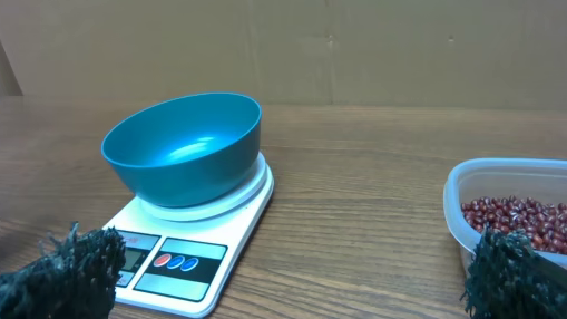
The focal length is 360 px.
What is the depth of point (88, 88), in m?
0.827
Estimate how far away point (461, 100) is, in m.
0.583
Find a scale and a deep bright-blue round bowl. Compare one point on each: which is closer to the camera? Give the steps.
Scale: at (186, 242), depth ~ 34.0 cm
Deep bright-blue round bowl: at (182, 150), depth ~ 45.7 cm
Depths: 34.0 < 45.7
Closer: scale
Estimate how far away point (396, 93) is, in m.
0.611
